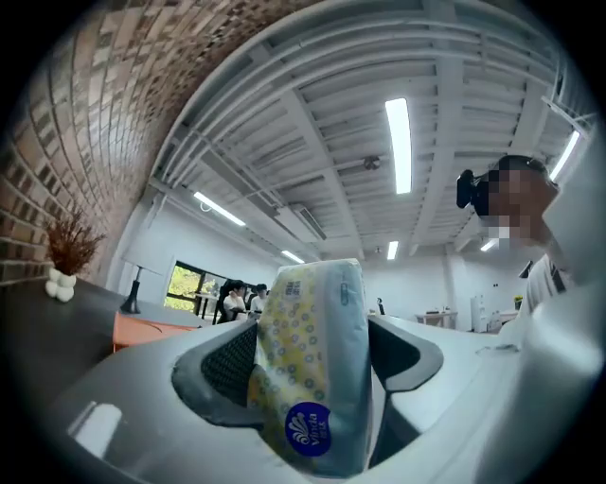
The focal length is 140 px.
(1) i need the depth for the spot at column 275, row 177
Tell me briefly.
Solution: Around 236 cm.
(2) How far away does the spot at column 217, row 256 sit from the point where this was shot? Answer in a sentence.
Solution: I'd say 376 cm.
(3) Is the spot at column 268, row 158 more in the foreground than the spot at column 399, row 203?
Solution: yes
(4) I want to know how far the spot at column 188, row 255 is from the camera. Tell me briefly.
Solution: Close to 310 cm.
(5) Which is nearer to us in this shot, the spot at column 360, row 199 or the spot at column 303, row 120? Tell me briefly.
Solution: Should be the spot at column 303, row 120.
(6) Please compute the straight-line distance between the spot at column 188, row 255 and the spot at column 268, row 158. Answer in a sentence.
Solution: The distance is about 315 cm.
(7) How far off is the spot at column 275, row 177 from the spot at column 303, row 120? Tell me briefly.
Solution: ~118 cm
